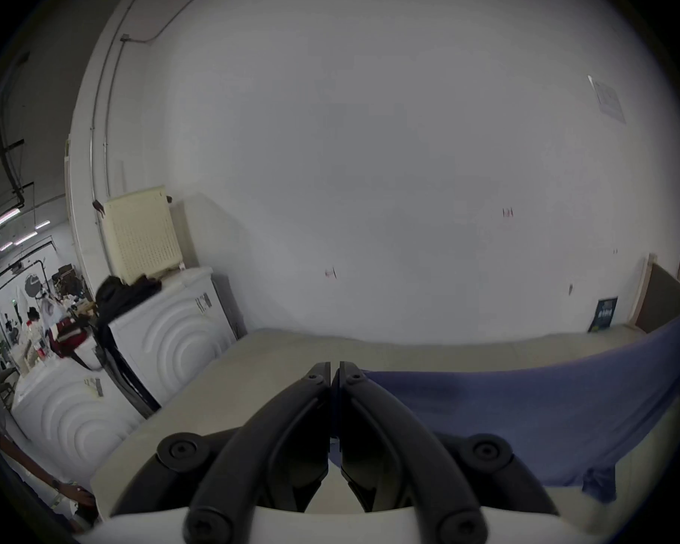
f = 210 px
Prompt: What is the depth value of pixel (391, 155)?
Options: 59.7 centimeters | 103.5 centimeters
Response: 59.7 centimeters

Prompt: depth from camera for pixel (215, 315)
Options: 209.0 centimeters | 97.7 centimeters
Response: 97.7 centimeters

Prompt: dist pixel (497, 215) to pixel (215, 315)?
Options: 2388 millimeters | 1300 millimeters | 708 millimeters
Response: 1300 millimeters

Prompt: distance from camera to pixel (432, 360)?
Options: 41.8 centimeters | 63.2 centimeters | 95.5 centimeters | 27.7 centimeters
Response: 63.2 centimeters

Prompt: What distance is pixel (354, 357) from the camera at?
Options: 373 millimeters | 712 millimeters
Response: 712 millimeters

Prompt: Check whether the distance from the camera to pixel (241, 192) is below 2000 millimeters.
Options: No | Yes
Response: Yes

